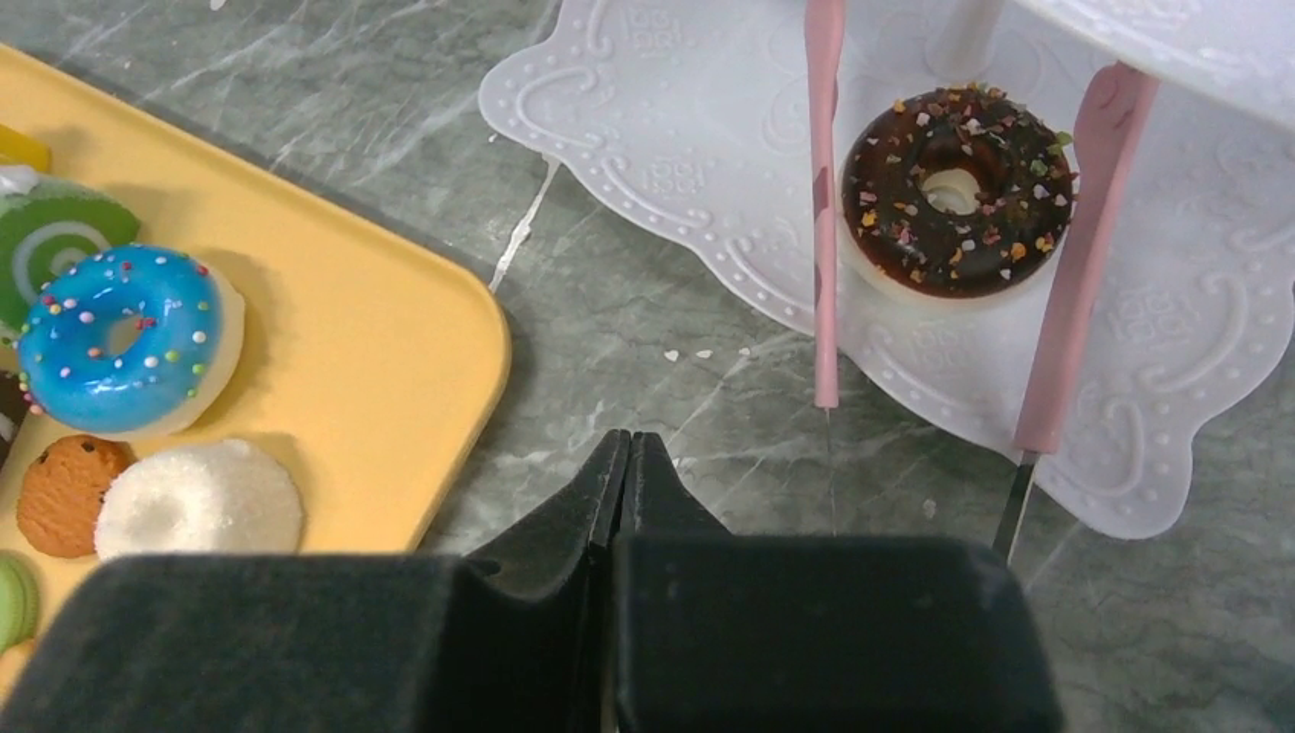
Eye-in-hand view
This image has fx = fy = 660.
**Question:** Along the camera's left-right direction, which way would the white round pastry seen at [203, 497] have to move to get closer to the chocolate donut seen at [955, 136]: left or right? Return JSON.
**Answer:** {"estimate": "right"}

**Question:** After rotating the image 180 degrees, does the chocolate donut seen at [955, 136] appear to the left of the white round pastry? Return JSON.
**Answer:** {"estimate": "yes"}

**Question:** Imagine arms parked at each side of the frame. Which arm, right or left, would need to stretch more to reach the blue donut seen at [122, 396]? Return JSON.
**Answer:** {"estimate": "right"}

